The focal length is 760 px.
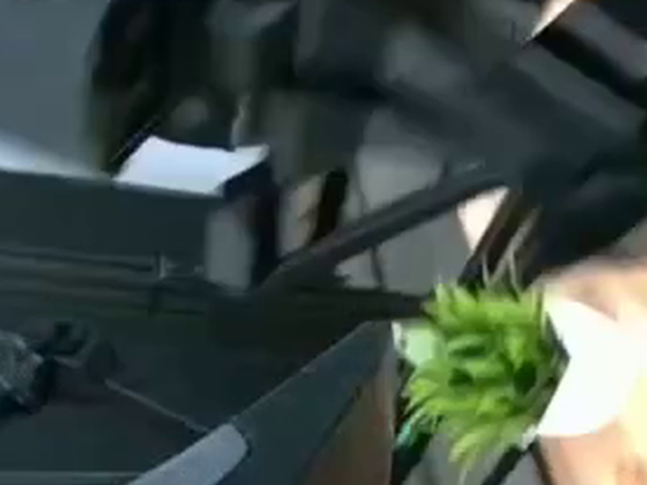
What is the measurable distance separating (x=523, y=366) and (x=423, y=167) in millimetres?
282

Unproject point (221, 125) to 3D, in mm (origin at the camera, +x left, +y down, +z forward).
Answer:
(26, -32, 215)

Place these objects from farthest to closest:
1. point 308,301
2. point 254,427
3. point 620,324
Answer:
point 308,301, point 620,324, point 254,427

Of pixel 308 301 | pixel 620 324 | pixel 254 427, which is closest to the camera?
pixel 254 427

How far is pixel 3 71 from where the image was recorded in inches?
7.02

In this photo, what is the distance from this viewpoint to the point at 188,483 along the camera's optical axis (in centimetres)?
6.6

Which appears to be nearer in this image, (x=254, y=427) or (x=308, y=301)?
(x=254, y=427)

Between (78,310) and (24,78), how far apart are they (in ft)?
1.46

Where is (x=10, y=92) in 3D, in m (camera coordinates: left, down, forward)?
(0.066, -0.033, 0.180)

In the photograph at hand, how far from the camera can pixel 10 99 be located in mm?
181

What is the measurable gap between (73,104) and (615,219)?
128 mm

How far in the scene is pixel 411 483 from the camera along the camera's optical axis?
2.79 meters

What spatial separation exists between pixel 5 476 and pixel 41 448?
119 mm

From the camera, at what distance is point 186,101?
215 mm

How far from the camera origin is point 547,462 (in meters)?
0.59

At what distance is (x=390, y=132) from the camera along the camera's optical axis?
0.20 meters

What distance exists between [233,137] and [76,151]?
4.5cm

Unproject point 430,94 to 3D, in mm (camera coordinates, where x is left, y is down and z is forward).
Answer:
(-27, -37, 188)

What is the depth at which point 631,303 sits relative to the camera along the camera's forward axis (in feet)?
1.68

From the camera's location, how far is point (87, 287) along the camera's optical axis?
588mm

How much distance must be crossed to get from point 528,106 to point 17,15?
0.371 ft
